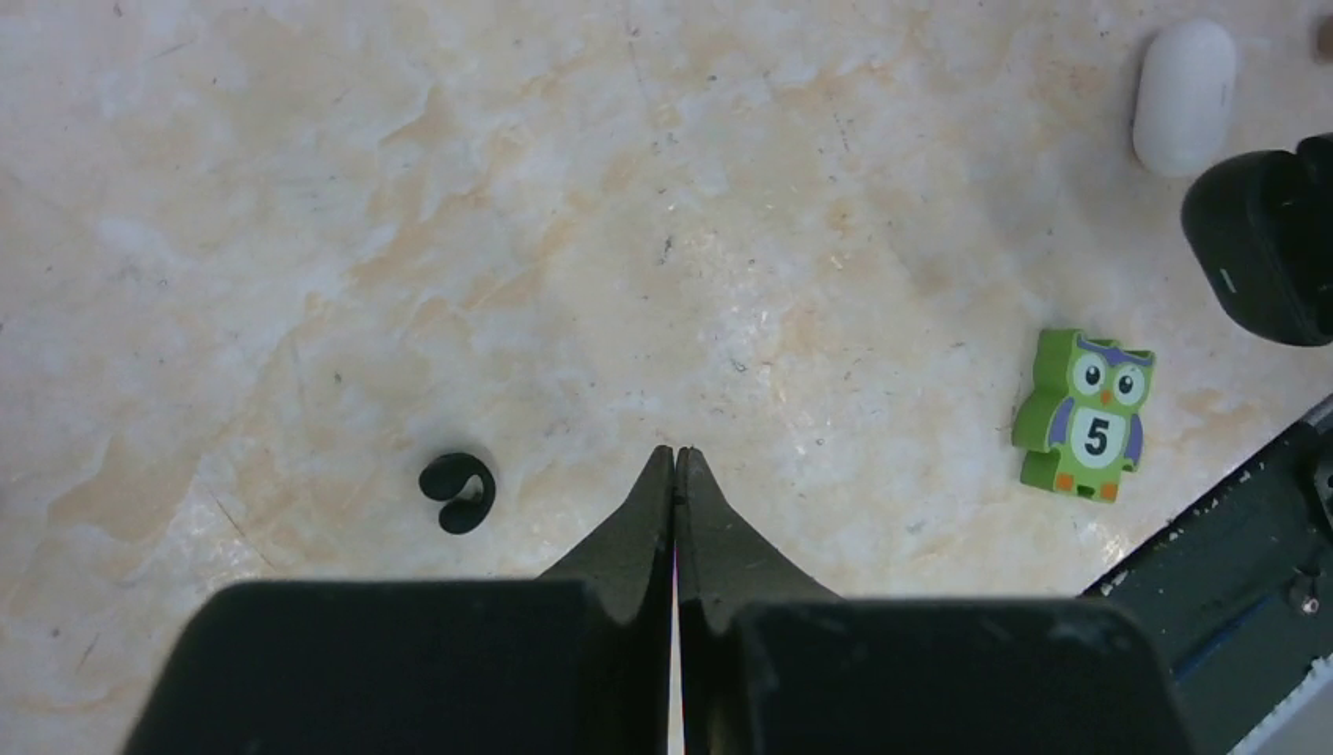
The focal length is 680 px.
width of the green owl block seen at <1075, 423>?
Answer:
about 2.1 inches
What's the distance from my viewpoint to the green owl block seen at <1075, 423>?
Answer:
about 11.3 inches
